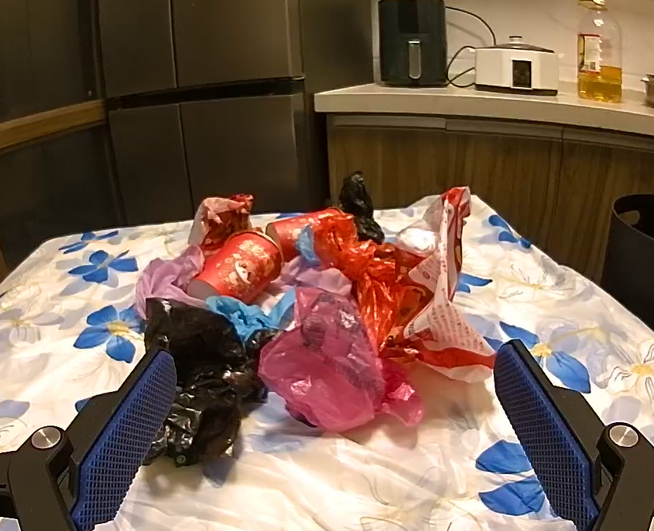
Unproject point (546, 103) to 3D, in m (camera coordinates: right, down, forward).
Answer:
(0.510, -0.368, 0.847)

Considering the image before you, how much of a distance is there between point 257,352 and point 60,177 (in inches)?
49.10

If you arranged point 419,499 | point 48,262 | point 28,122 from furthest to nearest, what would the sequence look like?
point 28,122
point 48,262
point 419,499

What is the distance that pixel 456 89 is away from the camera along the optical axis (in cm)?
116.3

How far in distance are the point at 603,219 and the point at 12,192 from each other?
164.8cm

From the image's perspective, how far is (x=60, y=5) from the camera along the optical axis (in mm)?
1010

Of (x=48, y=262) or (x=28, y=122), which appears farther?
(x=28, y=122)

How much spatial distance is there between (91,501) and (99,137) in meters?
1.53

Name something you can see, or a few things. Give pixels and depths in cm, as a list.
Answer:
- tabletop (313, 498): 22.8 cm
- pink plastic bag (334, 371): 26.0 cm
- red paper cup (239, 270): 38.9 cm
- red-and-white snack bag (443, 308): 24.9 cm
- crumpled black plastic bag (201, 378): 27.1 cm

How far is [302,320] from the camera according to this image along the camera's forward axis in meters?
0.26

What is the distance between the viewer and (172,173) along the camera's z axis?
47.04 inches

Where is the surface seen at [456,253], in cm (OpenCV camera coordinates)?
(9.3, -0.8, 29.8)

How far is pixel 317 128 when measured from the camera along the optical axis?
1093mm

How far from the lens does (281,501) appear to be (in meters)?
0.22

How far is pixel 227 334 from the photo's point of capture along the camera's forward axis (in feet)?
0.96

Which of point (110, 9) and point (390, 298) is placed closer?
point (390, 298)

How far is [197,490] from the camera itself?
224 millimetres

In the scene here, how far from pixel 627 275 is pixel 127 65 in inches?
52.42
